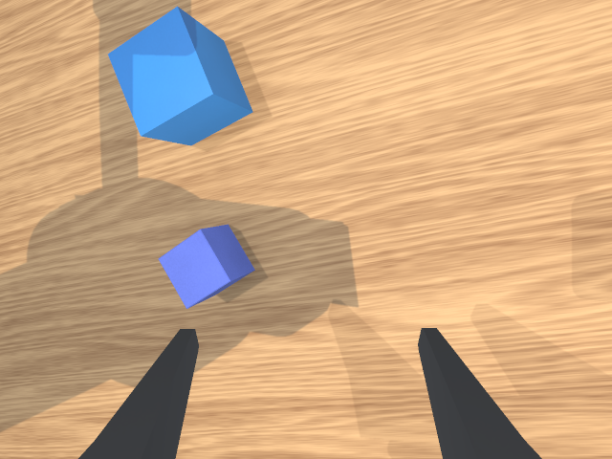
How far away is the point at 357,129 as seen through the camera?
0.179 metres

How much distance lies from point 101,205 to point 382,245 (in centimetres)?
15.7

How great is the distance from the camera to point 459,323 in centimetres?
17.4

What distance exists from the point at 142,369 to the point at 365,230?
0.150 meters

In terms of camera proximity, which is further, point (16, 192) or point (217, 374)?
point (16, 192)

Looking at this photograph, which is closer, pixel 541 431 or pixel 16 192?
pixel 541 431

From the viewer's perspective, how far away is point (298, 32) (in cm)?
18.3

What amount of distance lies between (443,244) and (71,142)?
20.8 cm

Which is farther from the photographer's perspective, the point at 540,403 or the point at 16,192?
the point at 16,192

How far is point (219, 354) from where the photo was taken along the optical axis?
0.211 metres

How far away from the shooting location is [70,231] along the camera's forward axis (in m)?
0.233

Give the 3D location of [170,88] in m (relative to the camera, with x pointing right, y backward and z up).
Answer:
(-0.055, -0.162, 0.057)

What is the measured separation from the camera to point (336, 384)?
19.3 centimetres

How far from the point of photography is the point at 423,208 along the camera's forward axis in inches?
6.86

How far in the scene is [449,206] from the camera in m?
0.171

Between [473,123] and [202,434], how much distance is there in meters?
0.208

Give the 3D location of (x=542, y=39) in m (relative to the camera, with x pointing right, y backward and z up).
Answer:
(0.092, -0.155, 0.074)
